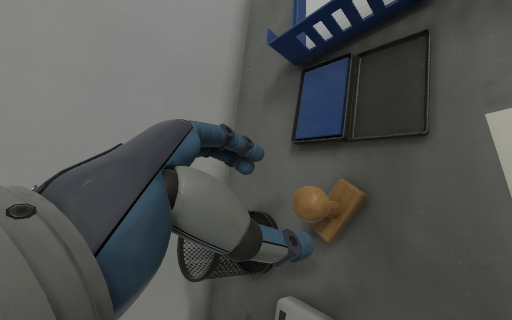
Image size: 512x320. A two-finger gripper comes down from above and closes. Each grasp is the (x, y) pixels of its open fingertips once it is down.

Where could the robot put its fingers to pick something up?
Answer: [[315, 235], [326, 179]]

